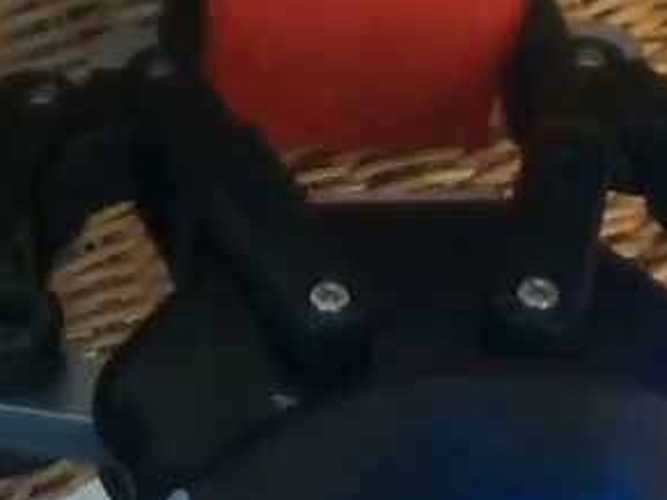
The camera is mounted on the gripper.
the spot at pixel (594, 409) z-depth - 12.2cm.
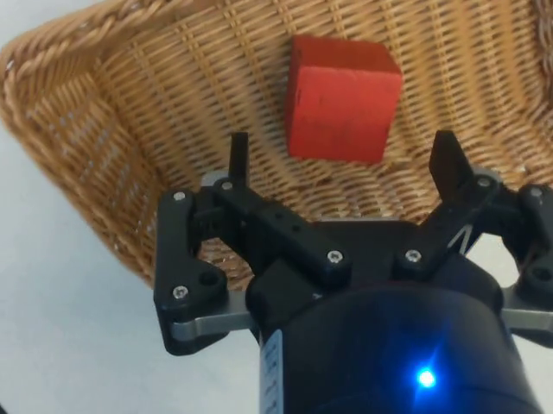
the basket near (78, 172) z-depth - 28.0cm.
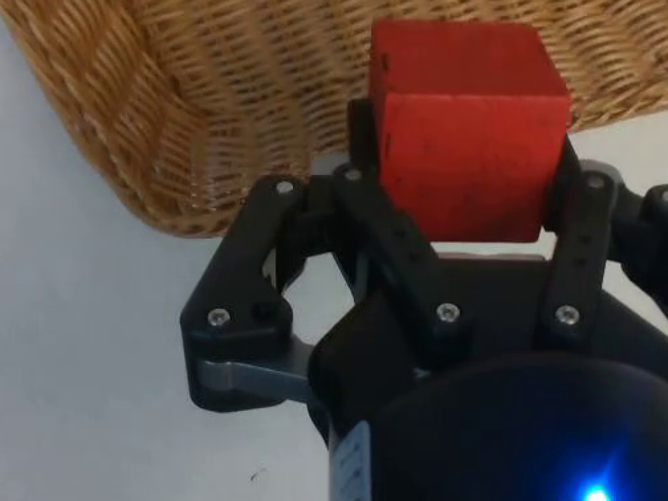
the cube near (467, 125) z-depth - 18.8cm.
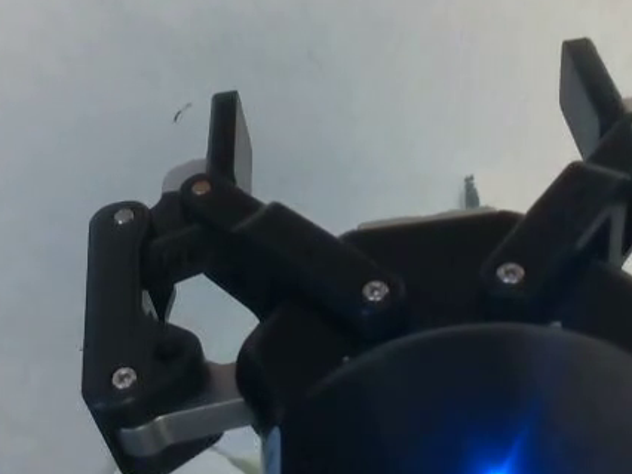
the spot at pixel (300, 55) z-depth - 43.6cm.
